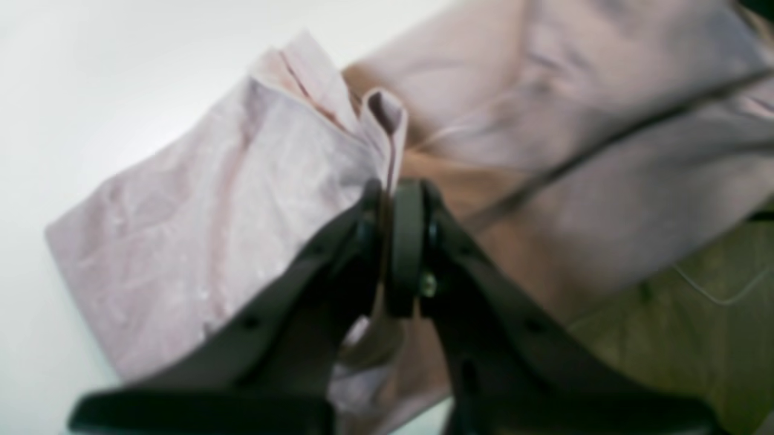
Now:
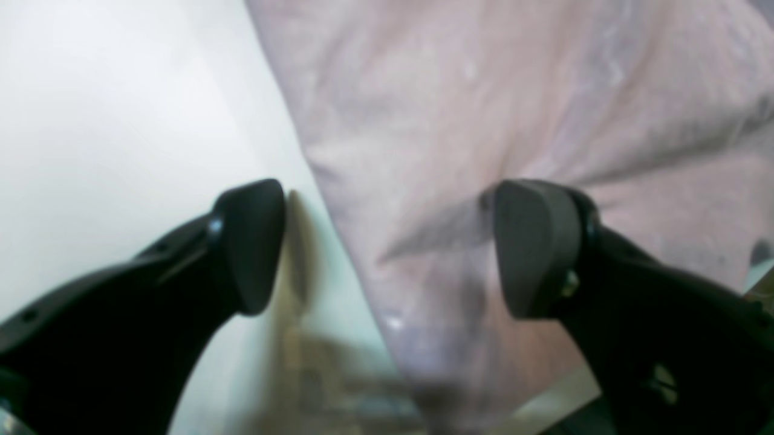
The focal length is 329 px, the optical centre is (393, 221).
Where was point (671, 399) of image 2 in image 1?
on the gripper
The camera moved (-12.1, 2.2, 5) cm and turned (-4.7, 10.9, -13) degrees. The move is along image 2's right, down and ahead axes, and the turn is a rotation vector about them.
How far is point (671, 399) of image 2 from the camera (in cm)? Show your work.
Same point in image 1: it moves with the camera, so can't triangulate
Depth ~ 5.6 cm
